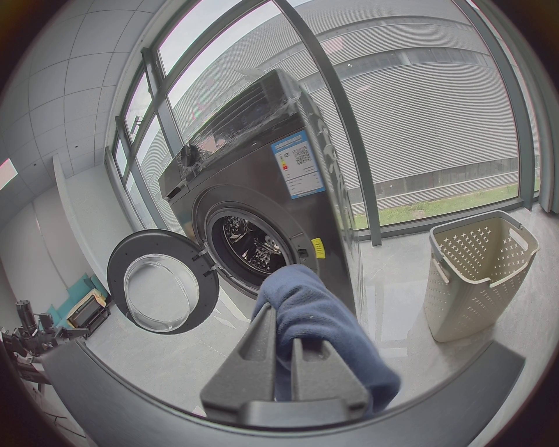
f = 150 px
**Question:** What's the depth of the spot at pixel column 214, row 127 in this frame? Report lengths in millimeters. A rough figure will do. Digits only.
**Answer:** 279

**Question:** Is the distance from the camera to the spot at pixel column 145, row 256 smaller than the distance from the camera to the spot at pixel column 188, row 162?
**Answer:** nope

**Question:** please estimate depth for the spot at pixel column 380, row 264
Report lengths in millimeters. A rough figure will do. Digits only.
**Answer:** 758

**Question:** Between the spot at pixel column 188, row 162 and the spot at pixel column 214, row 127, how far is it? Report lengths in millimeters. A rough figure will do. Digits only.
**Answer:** 127

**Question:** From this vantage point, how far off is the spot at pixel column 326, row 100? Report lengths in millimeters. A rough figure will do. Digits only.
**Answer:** 738

